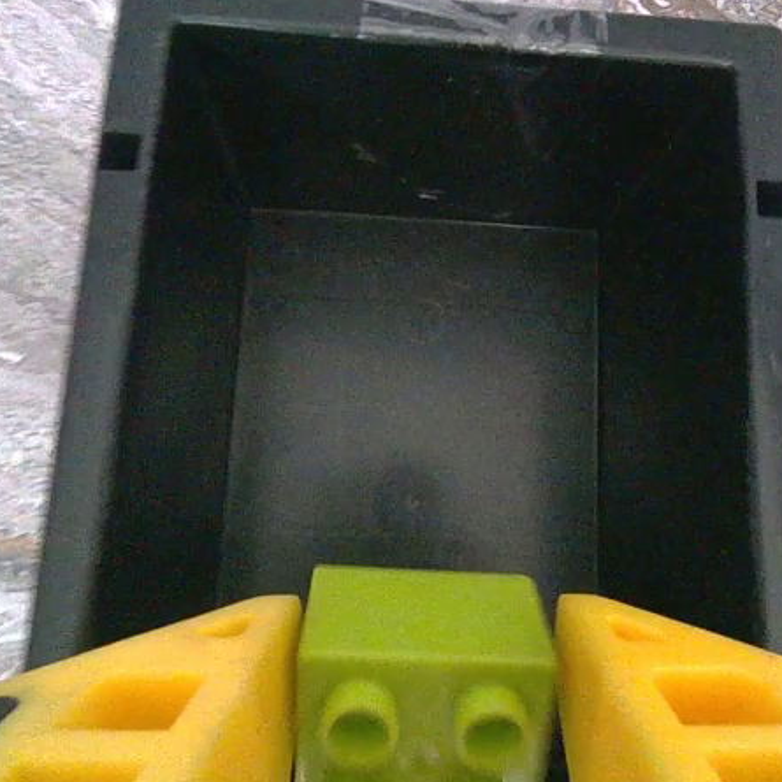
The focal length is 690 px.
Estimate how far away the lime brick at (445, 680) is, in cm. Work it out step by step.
Actual size ≈ 3.0 cm
Edge pixels: (296, 680), (556, 680)
Size in the image = 556 - 296 = 260 px
Depth = focal length * actual size / size in the image = 690 * 3.0 / 260 = 8.0 cm
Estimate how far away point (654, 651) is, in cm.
7.3
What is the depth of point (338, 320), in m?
0.188
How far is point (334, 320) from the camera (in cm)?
18.7
